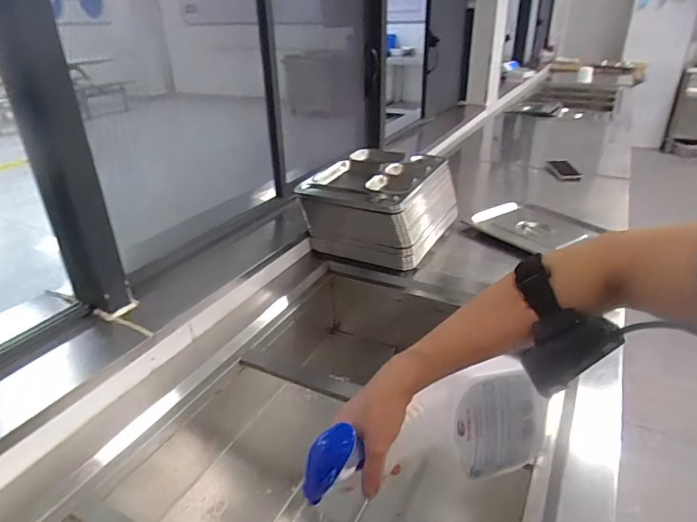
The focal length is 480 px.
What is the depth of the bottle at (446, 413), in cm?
50.1
